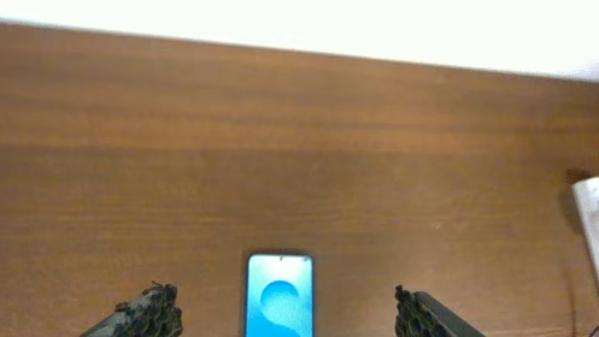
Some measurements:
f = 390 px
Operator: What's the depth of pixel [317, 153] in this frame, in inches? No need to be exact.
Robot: approximately 20 in
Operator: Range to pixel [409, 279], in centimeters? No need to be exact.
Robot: approximately 49 cm
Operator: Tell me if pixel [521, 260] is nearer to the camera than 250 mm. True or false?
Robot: false
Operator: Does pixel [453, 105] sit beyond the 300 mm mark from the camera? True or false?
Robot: true
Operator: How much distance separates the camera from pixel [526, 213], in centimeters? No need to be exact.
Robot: approximately 57 cm
